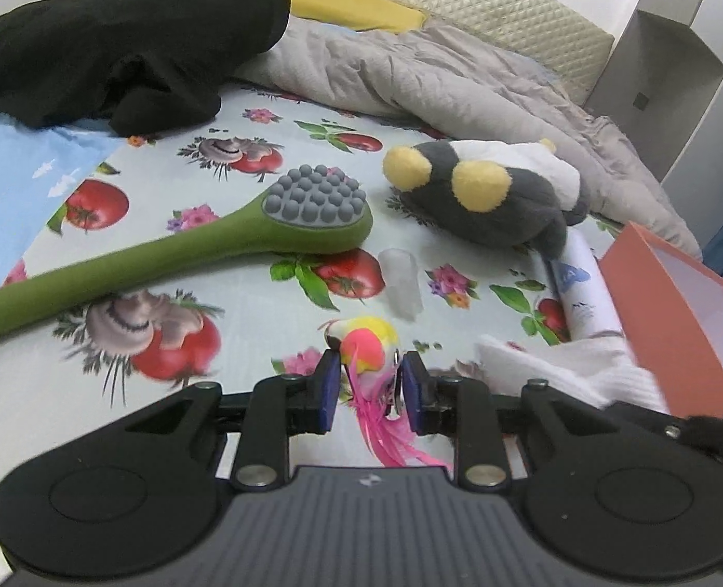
1. Need depth of the surface at [422, 232] from the camera.
It's roughly 43.1 cm from the lens.
2. Depth to the surface at [397, 383], please.
14.8 cm, roughly.
3. Between the surface at [352, 535] and the open orange cardboard box at [685, 318], how far is it?
Estimated: 39.8 cm.
4. Need to know if the small pink-feathered toy bird at [368, 354] is further from the camera than the open orange cardboard box at [685, 318].
no
5. In this picture, how far from the camera is the surface at [472, 427]?
7.7 cm or so.
6. Where along the depth axis is the surface at [463, 169], counting from the camera?
It's 33.6 cm away.
7. How far apart are the surface at [699, 206] and the small pink-feathered toy bird at [368, 354] in real space, point to point?
That's roughly 243.6 cm.
